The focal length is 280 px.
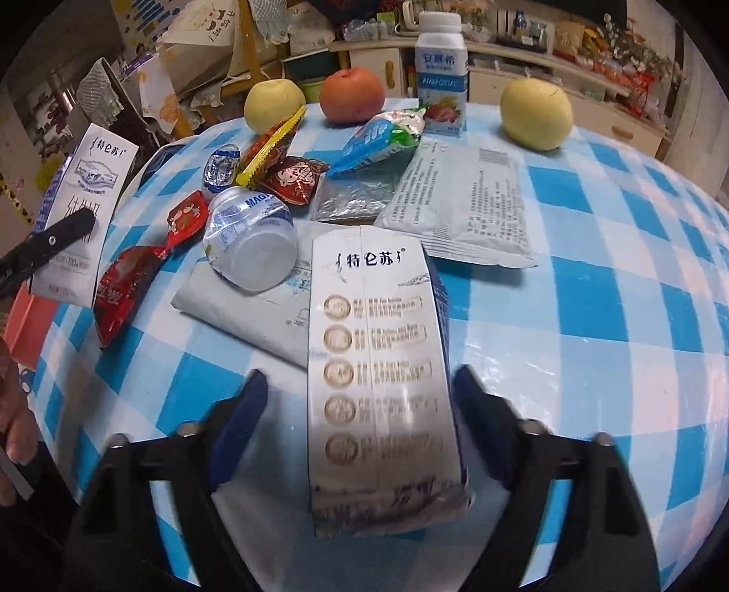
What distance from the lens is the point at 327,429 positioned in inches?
3.59

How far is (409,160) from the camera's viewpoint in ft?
0.674

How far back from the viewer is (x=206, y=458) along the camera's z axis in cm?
6.1

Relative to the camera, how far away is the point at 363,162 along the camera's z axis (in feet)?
0.622

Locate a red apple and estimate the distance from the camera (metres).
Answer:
[350,94], 0.245 metres

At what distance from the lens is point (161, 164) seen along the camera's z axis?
0.364 m

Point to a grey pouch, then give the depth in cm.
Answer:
(460, 205), 15.2 cm

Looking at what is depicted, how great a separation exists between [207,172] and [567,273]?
259 mm

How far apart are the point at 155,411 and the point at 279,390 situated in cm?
9.6

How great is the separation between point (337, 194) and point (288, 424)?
15.8 cm

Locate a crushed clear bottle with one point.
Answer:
(250, 242)

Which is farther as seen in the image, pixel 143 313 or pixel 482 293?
pixel 143 313

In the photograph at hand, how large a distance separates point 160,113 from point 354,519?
5.109 ft

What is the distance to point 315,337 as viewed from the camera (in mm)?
110

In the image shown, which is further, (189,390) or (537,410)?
(189,390)

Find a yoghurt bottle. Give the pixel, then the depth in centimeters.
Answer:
(442, 94), 20.7 centimeters

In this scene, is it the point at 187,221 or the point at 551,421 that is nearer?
the point at 551,421

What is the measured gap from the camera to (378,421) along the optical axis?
0.091m

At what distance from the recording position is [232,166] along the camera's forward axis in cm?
17.6

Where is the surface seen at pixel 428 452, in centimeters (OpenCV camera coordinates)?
(2.3, 5.3, 8.3)

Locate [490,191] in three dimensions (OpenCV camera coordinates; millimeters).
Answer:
(83, -68, 156)
